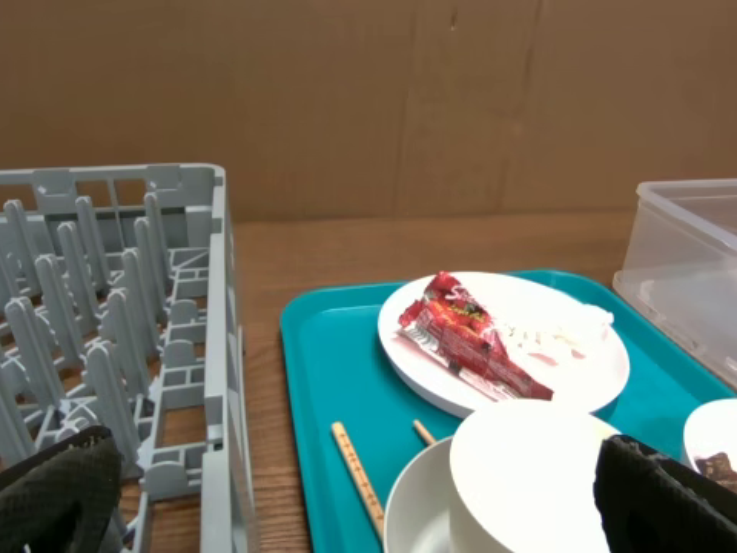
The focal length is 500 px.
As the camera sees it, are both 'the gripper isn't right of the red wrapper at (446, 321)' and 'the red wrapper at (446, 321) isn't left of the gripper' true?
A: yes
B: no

A

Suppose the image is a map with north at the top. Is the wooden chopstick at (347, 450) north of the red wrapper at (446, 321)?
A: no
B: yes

A

